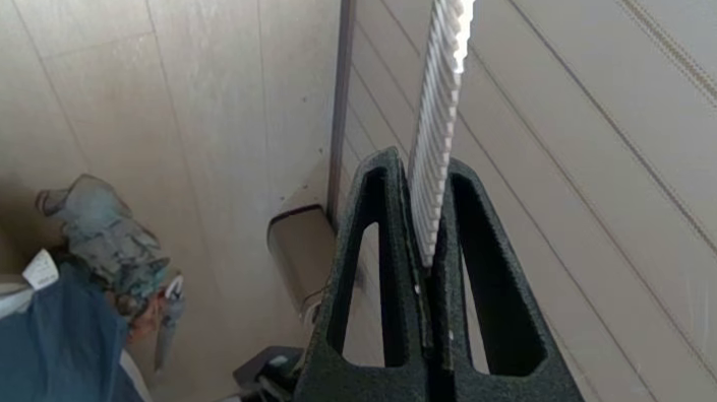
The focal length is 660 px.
In this image, the depth of point [96, 170] is roughly 1.34 metres.
Point [690, 137] appears at a camera distance of 0.61 metres.
The distance between the lens and point [335, 169] is 1.68 metres.
The additional distance from the camera to point [182, 118], beyond point [27, 84], is 0.22 metres.
The z-distance from the camera to point [150, 355] is 1.97 metres.
Looking through the camera, point [578, 198] is about 0.80 metres away.
The segment joining point [335, 169] and point [27, 84] has a length of 0.76 metres.
